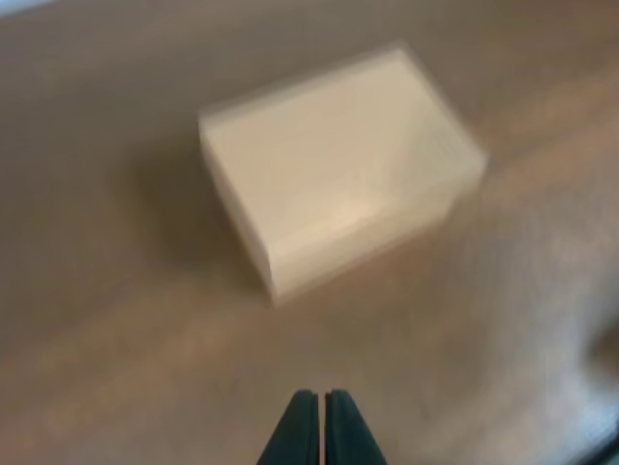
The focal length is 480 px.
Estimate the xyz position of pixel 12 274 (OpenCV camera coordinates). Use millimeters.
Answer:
(-264, 37, 428)

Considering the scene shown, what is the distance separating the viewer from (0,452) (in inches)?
14.35

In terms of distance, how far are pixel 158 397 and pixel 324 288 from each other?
167 millimetres

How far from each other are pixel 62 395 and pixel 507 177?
18.32 inches

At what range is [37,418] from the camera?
14.80 inches

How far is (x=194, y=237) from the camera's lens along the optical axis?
17.74 inches

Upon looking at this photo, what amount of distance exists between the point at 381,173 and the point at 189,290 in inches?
7.86

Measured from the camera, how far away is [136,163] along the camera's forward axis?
0.48 m

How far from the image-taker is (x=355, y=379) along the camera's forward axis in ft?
1.31

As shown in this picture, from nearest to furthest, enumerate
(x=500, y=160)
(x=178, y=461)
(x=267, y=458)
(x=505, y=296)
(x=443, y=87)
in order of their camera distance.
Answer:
(x=267, y=458)
(x=178, y=461)
(x=505, y=296)
(x=500, y=160)
(x=443, y=87)

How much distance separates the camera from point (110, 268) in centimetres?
43.4

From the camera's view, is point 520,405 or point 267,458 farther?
point 520,405

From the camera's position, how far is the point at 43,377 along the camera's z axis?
390 millimetres

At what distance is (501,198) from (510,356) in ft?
0.54

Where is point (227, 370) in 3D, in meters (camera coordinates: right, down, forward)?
(-0.069, 0.116, 0.398)

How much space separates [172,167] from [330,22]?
10.68 inches

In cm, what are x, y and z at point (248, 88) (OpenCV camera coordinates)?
(-6.7, -15.9, 53.3)

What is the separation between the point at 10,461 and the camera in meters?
0.36

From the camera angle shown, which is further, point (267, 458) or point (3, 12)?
point (3, 12)

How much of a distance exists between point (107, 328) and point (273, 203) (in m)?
0.19

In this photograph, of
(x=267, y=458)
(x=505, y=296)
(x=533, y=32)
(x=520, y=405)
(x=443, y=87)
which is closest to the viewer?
(x=267, y=458)

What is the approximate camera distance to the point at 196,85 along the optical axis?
0.53 metres

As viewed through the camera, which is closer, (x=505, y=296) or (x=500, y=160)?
(x=505, y=296)
